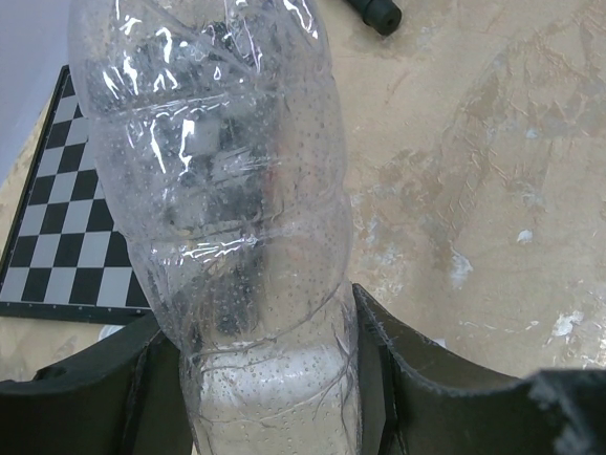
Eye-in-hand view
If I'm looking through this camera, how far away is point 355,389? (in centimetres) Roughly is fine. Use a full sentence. Point 355,389 sits 10 centimetres from the camera.
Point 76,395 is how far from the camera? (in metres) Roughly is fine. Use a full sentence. Point 76,395 appears at a camera distance of 0.06 metres.
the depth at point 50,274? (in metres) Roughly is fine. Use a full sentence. Measured from the camera, point 50,274 is 0.40 metres away.
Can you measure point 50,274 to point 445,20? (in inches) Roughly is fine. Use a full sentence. From point 50,274 to point 445,20 it is 17 inches.
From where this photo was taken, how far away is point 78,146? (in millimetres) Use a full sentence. The distance between the lens and point 78,146 is 451 millimetres.
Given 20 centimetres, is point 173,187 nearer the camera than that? Yes
